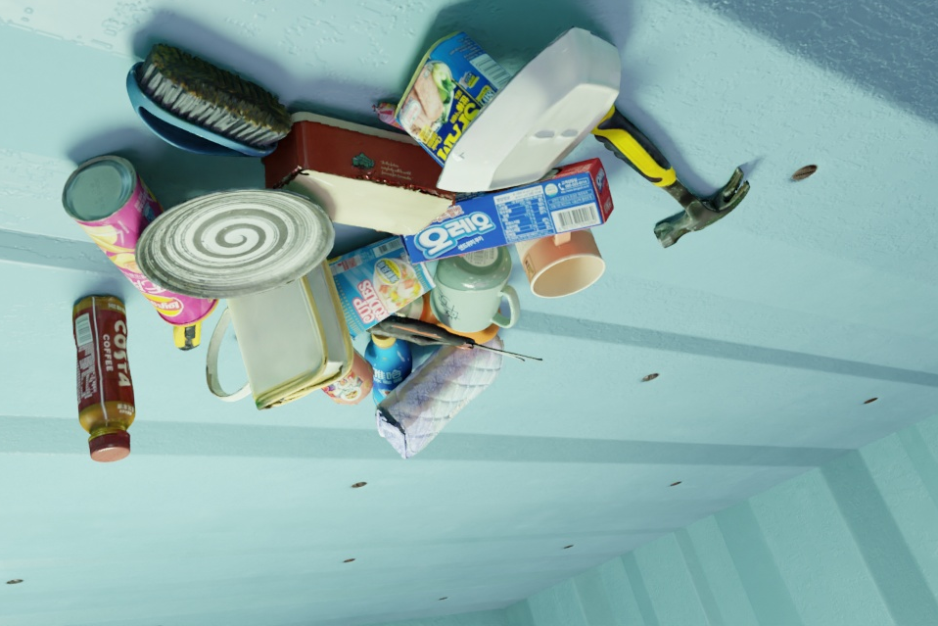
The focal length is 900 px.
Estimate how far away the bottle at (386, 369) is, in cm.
121.6
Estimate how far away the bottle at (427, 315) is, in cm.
112.4
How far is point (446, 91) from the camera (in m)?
0.73
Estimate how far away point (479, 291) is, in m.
0.99
